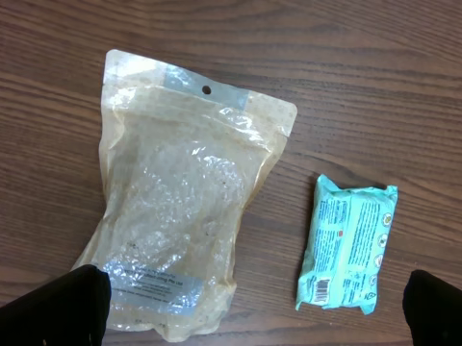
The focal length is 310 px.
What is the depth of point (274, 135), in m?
0.27
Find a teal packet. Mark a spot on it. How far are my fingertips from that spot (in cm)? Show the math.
Where the fingertips would meet: pixel (249, 284), depth ≈ 9.5 cm
Teal packet: pixel (353, 210), depth ≈ 27.5 cm
Forward = object depth − fingertip depth = 27.5 − 9.5 = 18.0 cm
Right of the fingertips ≈ 9.0 cm
Down from the fingertips ≈ -0.1 cm
Total distance = √(forward² + right² + down²) = √(18.0² + 9.0² + (-0.1)²) = 20.1 cm
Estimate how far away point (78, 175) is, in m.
0.27
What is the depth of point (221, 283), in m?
0.26
